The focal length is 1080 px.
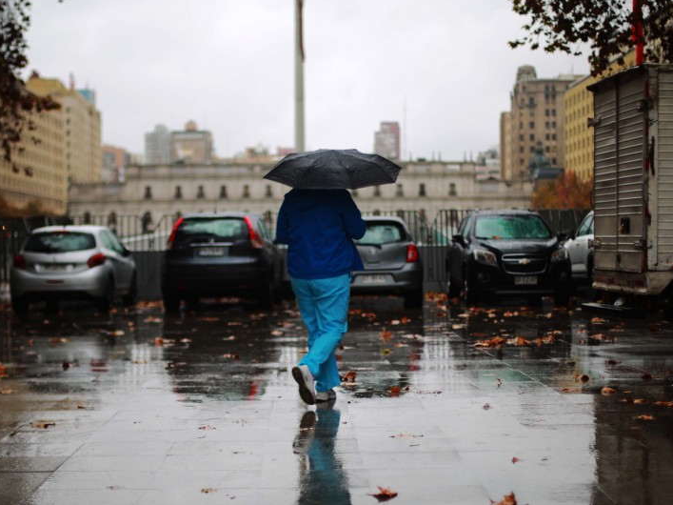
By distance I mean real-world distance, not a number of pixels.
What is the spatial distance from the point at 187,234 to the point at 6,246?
24.3 ft

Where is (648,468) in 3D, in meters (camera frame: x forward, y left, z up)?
(5.86, -1.68, -1.16)

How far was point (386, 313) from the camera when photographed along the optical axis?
1843cm

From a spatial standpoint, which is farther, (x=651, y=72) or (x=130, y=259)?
(x=130, y=259)

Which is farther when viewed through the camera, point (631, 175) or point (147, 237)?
point (147, 237)

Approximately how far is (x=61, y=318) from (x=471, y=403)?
1150 cm

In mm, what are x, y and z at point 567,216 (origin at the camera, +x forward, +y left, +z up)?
(26582, -5646, 871)

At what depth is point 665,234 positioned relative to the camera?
33.8ft

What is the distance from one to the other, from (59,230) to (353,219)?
11865mm

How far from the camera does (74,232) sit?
1921 centimetres

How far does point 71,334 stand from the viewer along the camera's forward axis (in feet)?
49.3

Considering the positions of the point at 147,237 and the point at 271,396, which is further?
the point at 147,237

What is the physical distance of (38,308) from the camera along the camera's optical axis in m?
21.1

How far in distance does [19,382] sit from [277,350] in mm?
3409

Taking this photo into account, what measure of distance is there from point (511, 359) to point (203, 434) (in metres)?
4.71

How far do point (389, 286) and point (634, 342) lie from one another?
22.2 feet

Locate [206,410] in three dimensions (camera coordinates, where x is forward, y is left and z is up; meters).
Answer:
(8.07, 0.97, -1.18)

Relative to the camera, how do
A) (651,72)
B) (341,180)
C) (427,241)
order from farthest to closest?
(427,241), (651,72), (341,180)

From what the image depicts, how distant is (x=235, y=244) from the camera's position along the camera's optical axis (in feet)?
60.4

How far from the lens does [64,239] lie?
62.5ft

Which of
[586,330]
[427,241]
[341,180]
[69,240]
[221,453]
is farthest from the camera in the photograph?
[427,241]

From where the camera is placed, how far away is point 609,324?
1481 centimetres

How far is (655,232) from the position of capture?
1030cm
